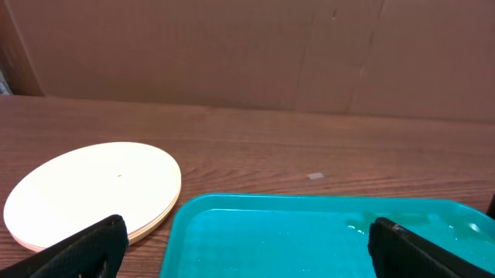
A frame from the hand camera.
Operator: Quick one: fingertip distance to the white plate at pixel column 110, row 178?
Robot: 12.2 inches
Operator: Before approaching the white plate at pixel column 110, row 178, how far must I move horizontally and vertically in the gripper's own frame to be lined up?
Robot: 7.4 inches to the left, 4.9 inches down
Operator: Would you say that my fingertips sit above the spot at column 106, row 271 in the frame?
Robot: yes
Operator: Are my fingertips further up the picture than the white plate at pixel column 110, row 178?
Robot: no
